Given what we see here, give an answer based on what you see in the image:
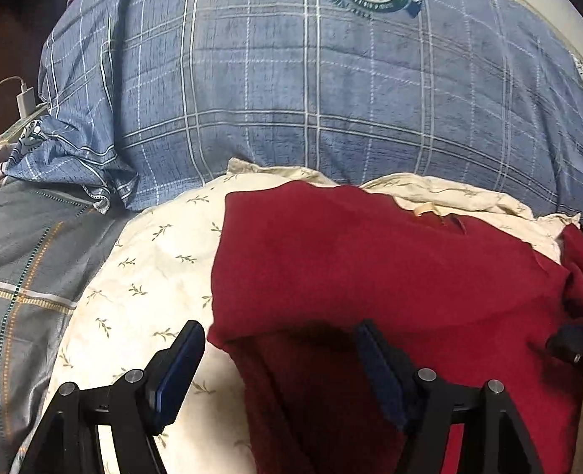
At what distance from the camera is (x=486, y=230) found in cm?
23.9

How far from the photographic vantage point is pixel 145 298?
177mm

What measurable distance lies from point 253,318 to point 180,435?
87 millimetres

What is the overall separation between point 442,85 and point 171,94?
320 millimetres

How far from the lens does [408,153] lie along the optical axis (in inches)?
10.78

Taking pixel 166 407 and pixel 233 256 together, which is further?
pixel 233 256

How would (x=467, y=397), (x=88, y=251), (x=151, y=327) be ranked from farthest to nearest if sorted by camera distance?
(x=88, y=251) > (x=151, y=327) > (x=467, y=397)

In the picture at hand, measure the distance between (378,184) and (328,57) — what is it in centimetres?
15.7

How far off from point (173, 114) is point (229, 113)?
68 mm

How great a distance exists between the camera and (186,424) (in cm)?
11.4

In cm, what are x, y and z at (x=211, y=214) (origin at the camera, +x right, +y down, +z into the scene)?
(-7.5, -2.2, 23.7)

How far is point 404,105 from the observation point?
0.824 ft

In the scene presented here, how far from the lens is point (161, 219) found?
23.7 cm

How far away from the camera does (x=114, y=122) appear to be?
0.24 metres

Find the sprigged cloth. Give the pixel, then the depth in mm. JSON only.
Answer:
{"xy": [142, 279], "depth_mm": 190}

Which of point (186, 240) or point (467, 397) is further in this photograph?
point (186, 240)

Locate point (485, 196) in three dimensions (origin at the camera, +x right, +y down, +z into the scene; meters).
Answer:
(0.267, -0.060, 0.282)

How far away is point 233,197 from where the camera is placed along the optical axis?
0.715 feet
